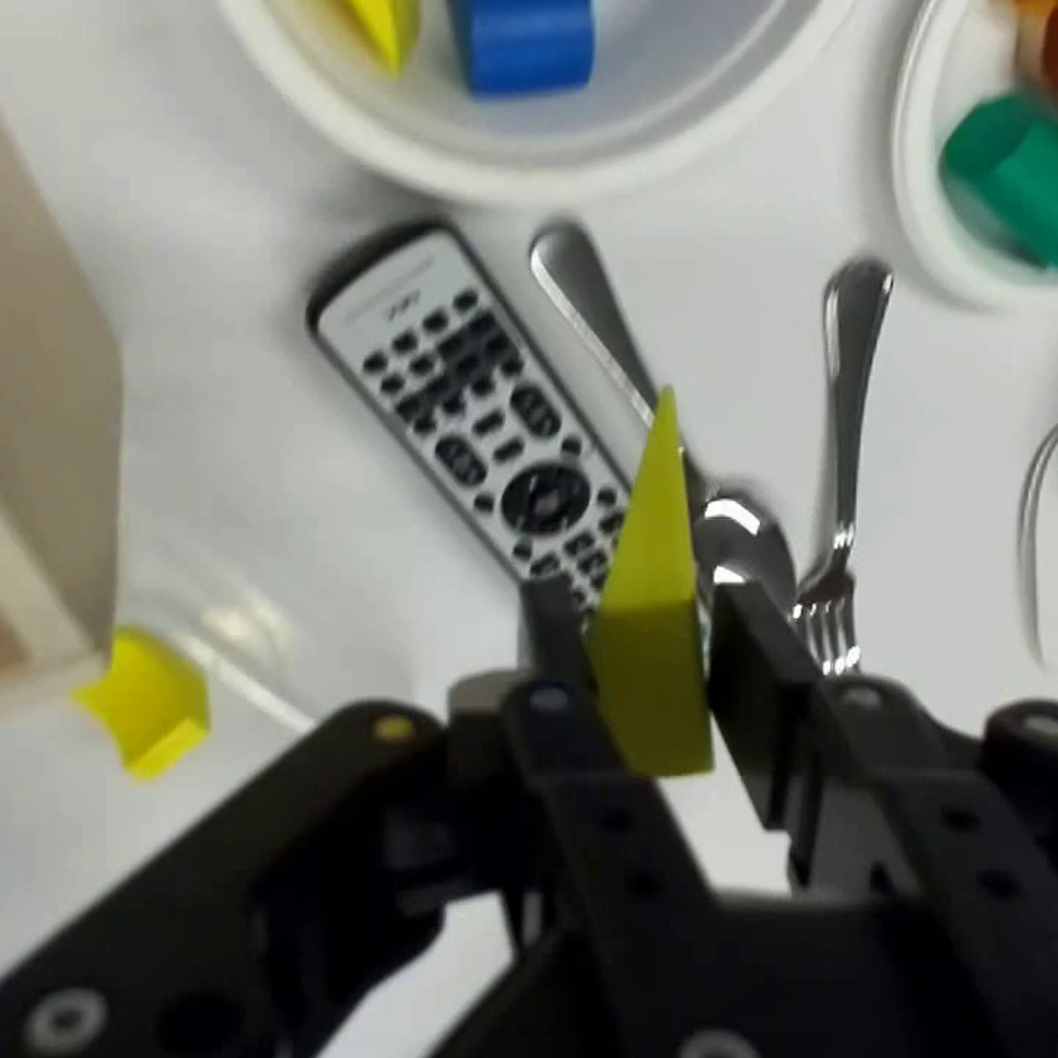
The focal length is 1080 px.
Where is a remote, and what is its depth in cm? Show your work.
Position in the image: (418, 332)
Opposite edges: (423, 468), (550, 368)
Apparent size = sqrt((550 - 423)**2 + (468 - 368)**2) = 162 px
Physical size ~ 4.9 cm
Depth = focal length * physical size / apparent size = 1080 * 4.9 / 162 = 32.7 cm
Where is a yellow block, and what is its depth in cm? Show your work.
Position in the image: (647, 641)
Opposite edges: (604, 588), (695, 580)
Apparent size = sqrt((695 - 604)**2 + (588 - 580)**2) = 91 px
Physical size ~ 1.3 cm
Depth = focal length * physical size / apparent size = 1080 * 1.3 / 91 = 15.4 cm
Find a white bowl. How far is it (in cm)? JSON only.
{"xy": [700, 56], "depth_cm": 25.7}
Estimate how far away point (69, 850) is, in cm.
41.2
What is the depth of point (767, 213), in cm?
33.3
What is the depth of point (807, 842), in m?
0.128
